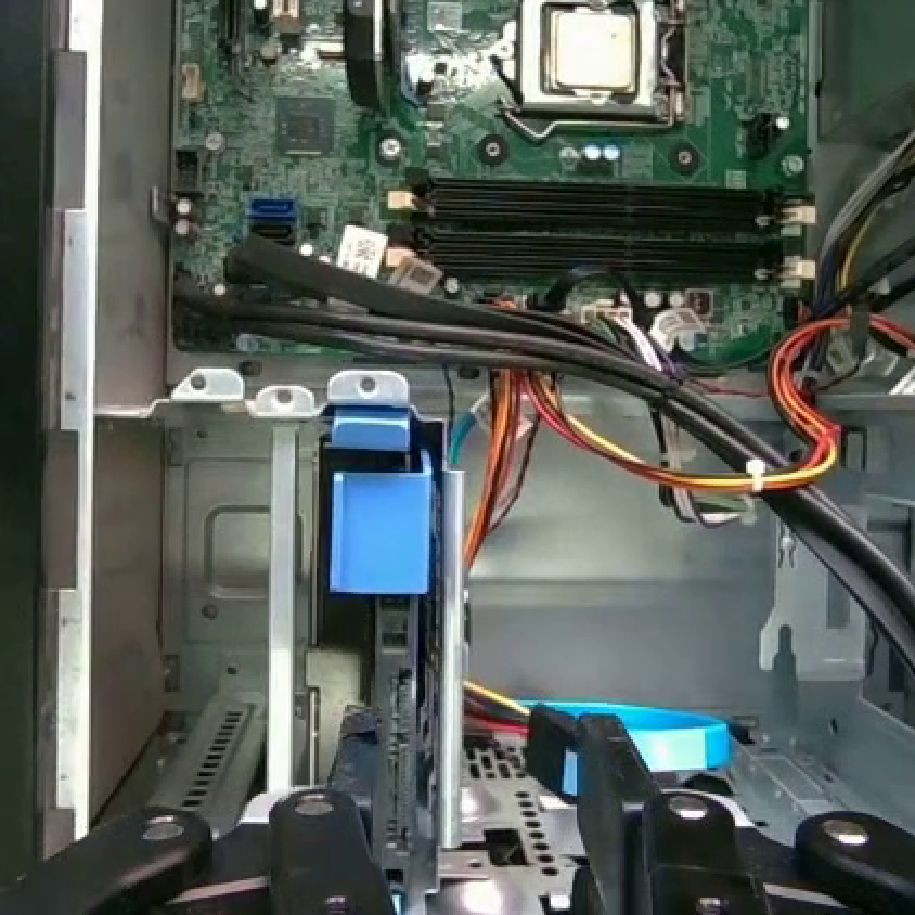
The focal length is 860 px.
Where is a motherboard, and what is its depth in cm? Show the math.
Position in the image: (460, 85)
Endpoints: (176, 118), (807, 118)
Size in pixels = 807 − 176 = 631 px
Actual size ≈ 24.4 cm
Distance = focal length × actual size / size in pixels = 860 × 24.4 / 631 = 33.3 cm
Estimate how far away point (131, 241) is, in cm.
27.6
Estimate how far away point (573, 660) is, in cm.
34.4
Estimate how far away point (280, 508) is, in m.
0.19
